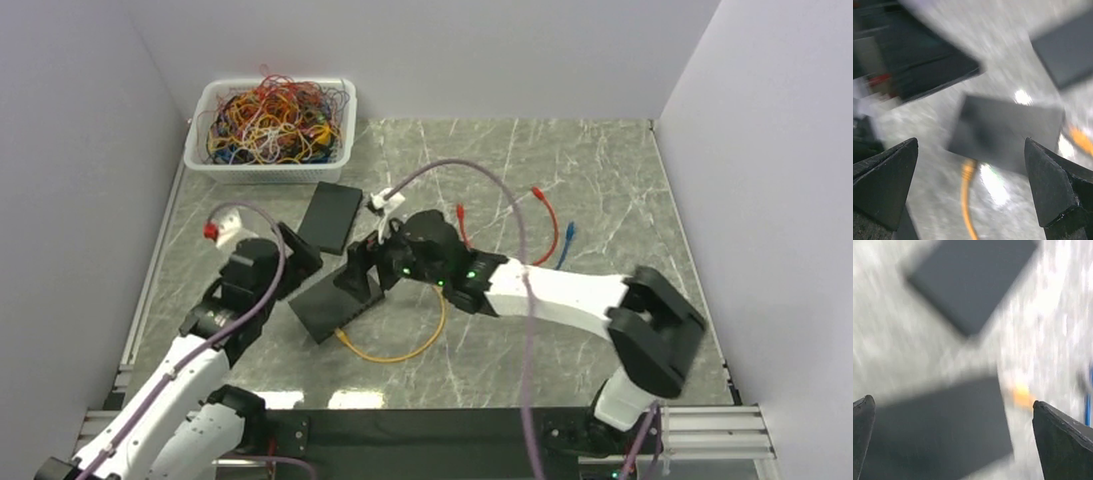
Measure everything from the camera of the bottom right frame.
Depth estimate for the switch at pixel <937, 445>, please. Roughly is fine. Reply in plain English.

It's about 26 cm away.

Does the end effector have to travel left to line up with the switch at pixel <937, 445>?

Yes

